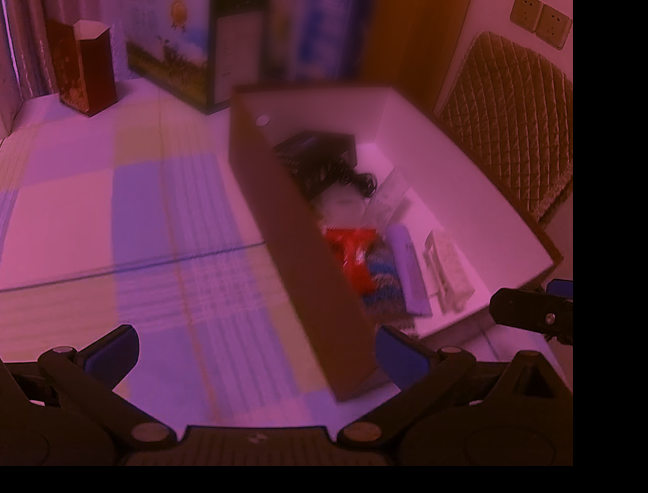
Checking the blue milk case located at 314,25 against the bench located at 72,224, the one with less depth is the bench.
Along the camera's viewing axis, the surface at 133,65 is 24.4 in out.
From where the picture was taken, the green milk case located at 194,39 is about 18.4 in away.
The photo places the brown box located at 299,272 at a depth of 12.3 in.
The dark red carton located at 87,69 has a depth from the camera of 17.9 in.
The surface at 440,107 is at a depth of 37.6 in.
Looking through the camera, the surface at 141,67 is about 23.8 in away.
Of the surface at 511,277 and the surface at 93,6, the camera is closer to the surface at 511,277.
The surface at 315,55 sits 23.0 in from the camera.
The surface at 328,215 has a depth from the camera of 15.5 in.
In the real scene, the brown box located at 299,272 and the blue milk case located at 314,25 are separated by 18.0 in, point to point.
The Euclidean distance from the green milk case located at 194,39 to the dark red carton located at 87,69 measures 6.8 in.
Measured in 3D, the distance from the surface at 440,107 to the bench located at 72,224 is 38.8 in.
